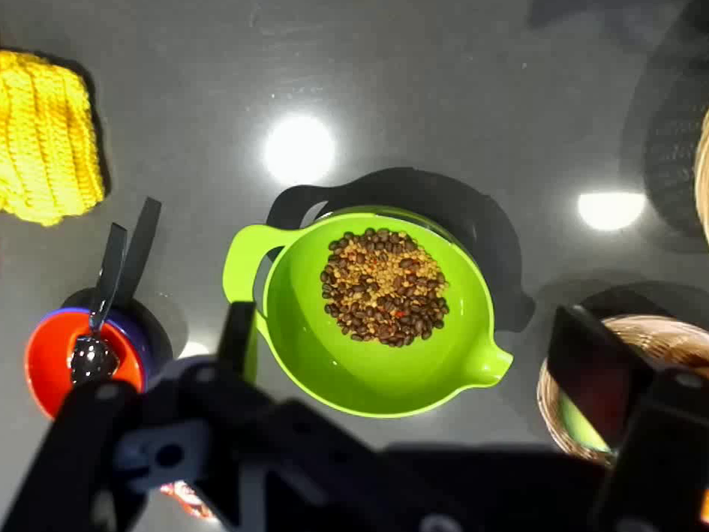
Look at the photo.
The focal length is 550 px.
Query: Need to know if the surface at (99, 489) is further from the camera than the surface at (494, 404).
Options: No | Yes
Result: No
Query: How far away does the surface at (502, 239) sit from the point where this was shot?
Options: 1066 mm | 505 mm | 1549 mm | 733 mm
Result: 505 mm
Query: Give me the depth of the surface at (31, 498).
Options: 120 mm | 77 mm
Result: 77 mm
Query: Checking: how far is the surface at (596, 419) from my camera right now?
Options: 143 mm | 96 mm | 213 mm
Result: 143 mm
